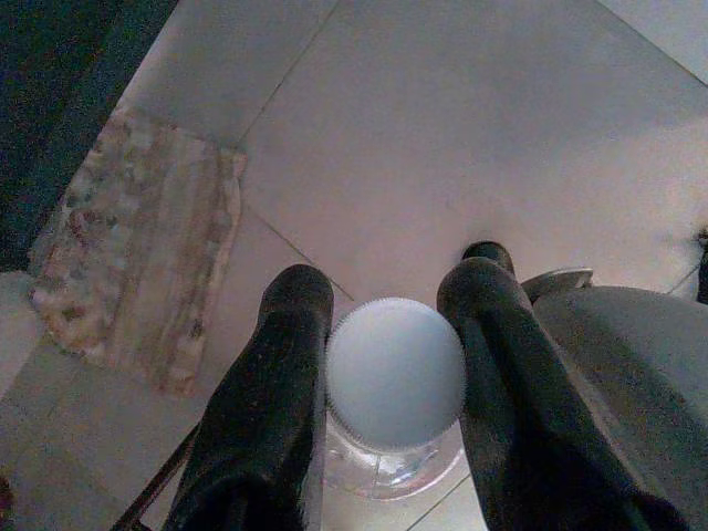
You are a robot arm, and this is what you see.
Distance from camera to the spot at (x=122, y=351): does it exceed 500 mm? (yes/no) Yes.
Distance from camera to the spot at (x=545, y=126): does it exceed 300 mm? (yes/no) Yes.
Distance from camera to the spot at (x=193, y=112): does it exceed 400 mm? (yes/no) Yes.
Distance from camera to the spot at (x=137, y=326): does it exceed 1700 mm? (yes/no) No.
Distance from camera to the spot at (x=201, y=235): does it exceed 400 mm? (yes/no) Yes.
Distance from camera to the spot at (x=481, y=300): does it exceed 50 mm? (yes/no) Yes.
